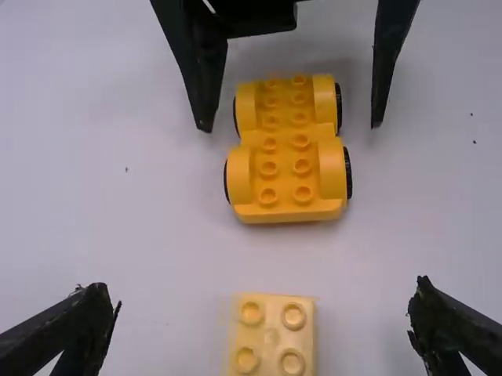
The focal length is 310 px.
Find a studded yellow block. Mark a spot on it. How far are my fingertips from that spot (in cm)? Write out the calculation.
Where the fingertips would meet: at (259, 301), depth ≈ 9.5 cm
Studded yellow block: at (272, 327), depth ≈ 11.5 cm
Ahead = object depth − fingertip depth = 11.5 − 9.5 = 2.0 cm
Right of the fingertips ≈ 0.5 cm
Down from the fingertips ≈ 1.7 cm
Distance = √(ahead² + right² + down²) = √(2.0² + 0.5² + 1.7²) = 2.7 cm
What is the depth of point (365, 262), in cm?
14.1
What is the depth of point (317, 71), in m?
0.218
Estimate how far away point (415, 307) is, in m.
0.092
